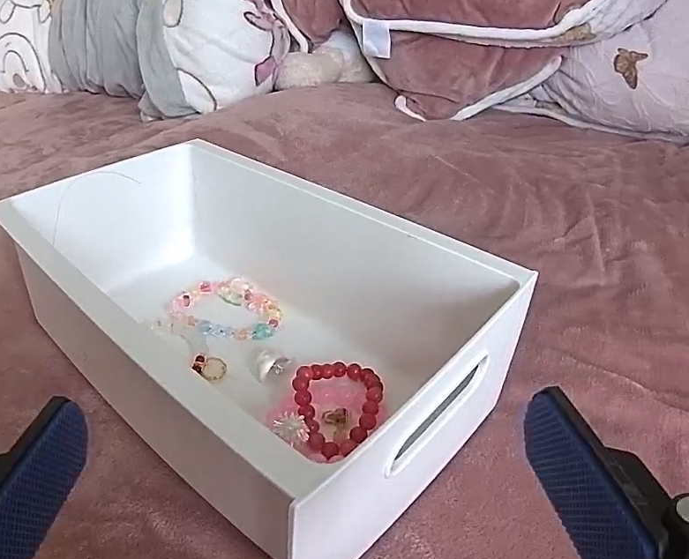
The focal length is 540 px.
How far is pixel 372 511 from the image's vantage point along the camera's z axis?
0.703ft

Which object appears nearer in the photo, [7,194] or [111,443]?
[111,443]

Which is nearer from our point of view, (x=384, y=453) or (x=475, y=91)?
(x=384, y=453)

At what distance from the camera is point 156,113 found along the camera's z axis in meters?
0.844

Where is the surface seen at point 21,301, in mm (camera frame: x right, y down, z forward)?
(-241, 20, 355)

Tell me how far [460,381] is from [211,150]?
26.9cm

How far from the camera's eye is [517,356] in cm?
35.7

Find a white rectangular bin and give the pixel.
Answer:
(97, 289)

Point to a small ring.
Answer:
[210,366]

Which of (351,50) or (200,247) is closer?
(200,247)

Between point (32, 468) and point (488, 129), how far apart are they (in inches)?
31.69

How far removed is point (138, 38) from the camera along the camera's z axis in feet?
2.636

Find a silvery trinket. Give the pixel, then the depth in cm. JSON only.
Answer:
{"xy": [269, 361], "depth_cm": 34.9}

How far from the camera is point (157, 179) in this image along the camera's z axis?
401 mm

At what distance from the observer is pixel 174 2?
2.394 feet

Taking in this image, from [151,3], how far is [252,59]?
22.3 centimetres

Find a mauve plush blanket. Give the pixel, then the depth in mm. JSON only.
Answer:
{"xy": [616, 271], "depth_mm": 450}

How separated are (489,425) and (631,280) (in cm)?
22.8

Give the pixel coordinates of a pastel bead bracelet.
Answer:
(226,309)

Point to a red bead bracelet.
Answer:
(336, 409)

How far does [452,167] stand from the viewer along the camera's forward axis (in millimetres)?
656

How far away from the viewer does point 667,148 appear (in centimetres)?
72.3

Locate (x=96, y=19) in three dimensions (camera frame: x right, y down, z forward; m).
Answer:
(-0.505, -0.529, 0.934)
